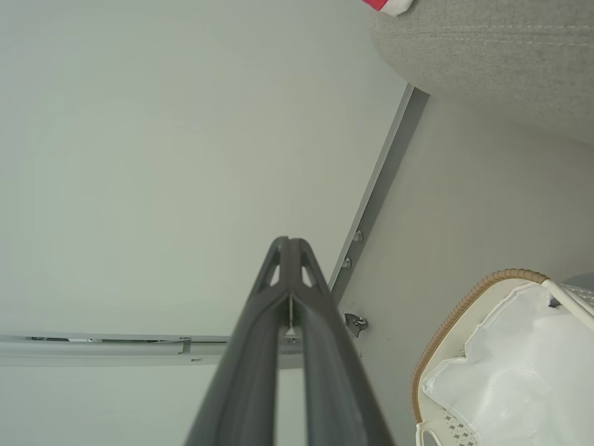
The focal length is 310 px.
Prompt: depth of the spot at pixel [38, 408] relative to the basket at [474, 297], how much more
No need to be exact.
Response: Roughly 10 inches.

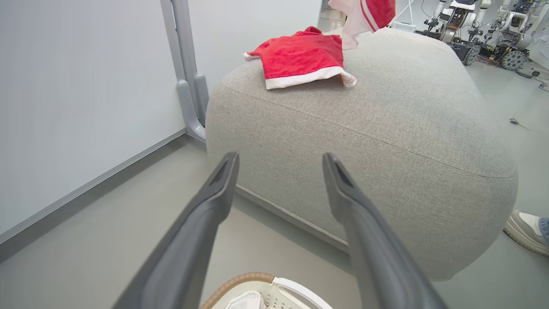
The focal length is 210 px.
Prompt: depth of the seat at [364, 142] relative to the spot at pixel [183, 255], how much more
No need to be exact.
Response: Roughly 10 inches.

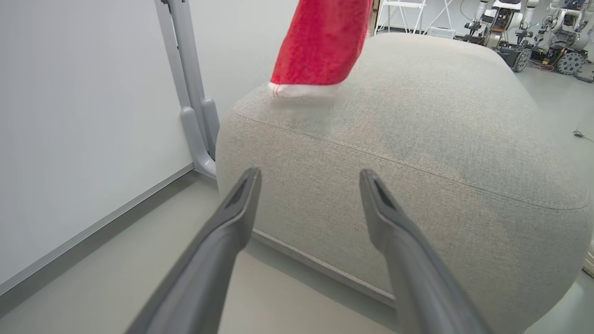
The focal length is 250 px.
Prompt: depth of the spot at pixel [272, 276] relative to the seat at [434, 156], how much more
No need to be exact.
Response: Roughly 9 inches.

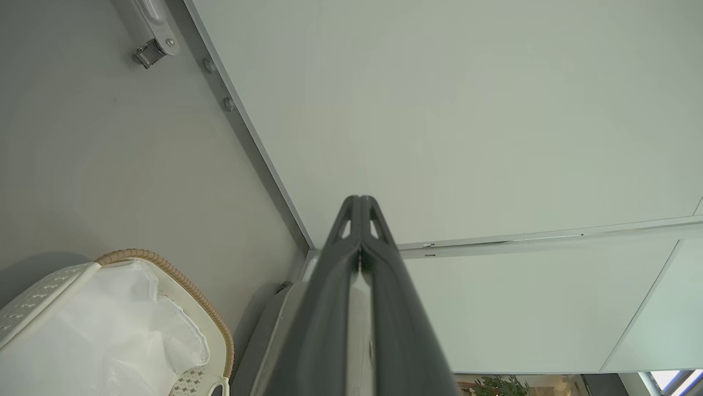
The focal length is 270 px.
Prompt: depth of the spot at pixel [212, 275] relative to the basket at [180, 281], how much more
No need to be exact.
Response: Roughly 9 inches.

